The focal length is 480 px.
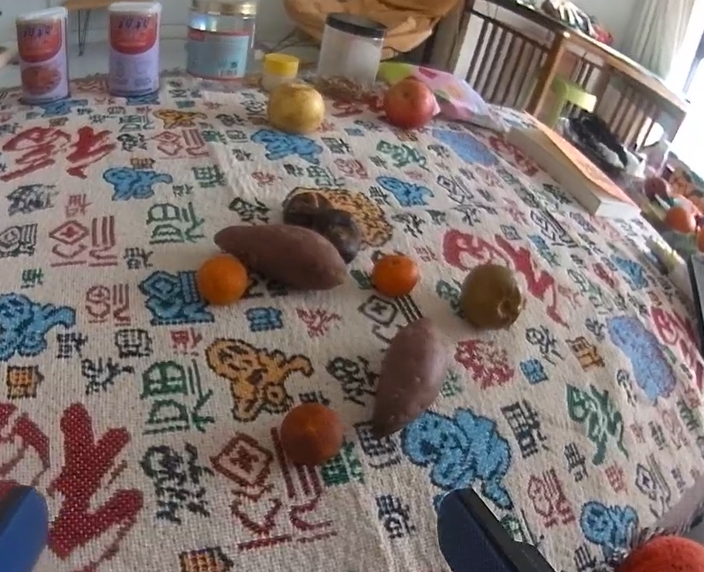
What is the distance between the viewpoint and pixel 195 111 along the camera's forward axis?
0.51 meters

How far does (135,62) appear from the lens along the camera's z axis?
48.5 cm

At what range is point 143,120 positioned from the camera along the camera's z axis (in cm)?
47.1

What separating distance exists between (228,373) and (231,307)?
0.176 feet

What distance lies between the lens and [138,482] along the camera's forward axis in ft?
0.65

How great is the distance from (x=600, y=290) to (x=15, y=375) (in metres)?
0.52

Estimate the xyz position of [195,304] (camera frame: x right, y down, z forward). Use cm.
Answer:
(-9.9, 1.1, 29.3)

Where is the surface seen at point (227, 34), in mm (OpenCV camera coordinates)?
(-134, -318, 522)

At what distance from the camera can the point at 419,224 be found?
43.1 cm

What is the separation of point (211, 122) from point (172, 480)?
1.338ft

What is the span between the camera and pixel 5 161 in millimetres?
363

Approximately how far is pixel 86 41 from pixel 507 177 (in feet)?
8.51

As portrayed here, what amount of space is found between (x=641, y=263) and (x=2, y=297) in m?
0.69

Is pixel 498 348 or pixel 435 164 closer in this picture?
pixel 498 348

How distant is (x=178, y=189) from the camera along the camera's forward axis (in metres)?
0.38

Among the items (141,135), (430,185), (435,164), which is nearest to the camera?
(141,135)

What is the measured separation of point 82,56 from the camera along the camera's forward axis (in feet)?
6.56

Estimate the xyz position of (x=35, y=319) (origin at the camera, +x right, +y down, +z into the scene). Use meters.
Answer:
(-0.193, 0.016, 0.247)

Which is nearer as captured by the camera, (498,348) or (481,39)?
(498,348)

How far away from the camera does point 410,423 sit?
0.834 ft

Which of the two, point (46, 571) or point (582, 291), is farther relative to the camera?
point (582, 291)

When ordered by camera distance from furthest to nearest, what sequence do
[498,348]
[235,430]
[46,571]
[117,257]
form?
[498,348] > [117,257] > [235,430] > [46,571]

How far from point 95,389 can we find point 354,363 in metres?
0.15
